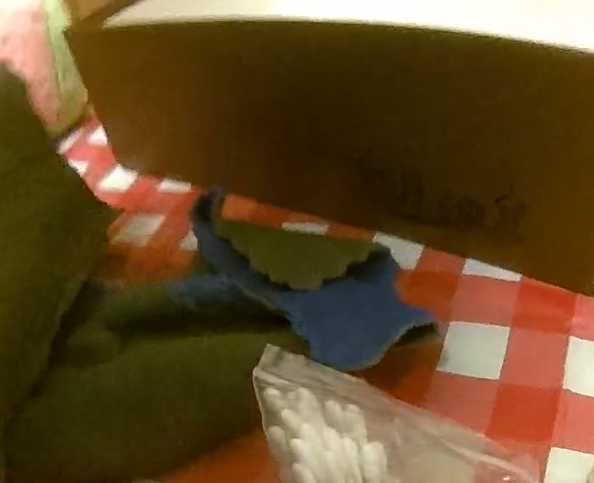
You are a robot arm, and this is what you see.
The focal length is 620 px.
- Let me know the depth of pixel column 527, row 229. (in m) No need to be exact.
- 0.27 m.
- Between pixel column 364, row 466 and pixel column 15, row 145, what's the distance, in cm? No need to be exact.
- 22 cm.
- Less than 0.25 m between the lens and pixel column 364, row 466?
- Yep.
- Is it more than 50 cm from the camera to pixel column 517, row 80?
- Nope.
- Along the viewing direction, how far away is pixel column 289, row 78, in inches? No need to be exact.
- 12 in.
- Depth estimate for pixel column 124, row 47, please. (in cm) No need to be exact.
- 36 cm.
